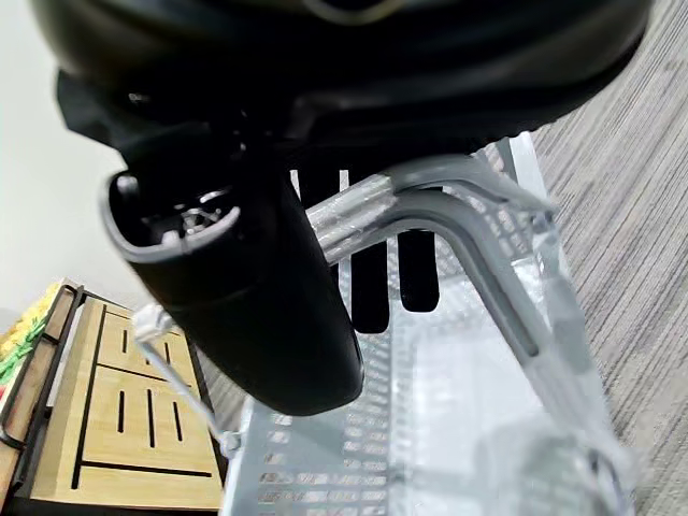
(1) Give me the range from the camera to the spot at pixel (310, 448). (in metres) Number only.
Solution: 0.270
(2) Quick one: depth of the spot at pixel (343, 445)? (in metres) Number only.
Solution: 0.292
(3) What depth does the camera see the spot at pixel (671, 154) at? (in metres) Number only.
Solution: 0.666
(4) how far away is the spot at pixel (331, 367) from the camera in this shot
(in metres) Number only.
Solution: 0.073
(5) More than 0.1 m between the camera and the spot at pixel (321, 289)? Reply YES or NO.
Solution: NO
